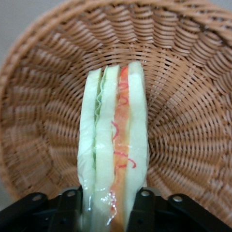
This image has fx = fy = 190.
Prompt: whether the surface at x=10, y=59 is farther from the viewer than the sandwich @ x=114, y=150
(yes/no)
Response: Yes.

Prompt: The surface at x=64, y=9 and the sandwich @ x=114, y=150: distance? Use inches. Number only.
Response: 4.9

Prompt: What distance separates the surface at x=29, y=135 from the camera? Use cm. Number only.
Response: 23.0

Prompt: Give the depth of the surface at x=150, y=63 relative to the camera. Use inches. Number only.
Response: 7.7

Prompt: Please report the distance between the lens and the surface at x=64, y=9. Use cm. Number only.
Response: 15.9

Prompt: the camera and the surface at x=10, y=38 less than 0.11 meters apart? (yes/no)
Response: No.

